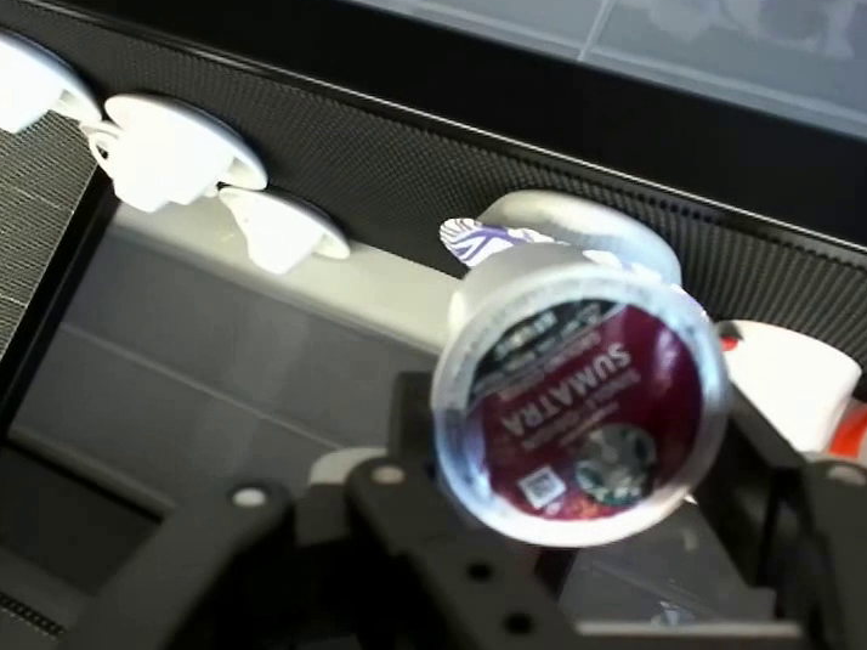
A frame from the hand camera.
Q: How wide is the Sumatra coffee pod at [579, 382], for grasping purposes? [cm]
A: 5.0 centimetres.
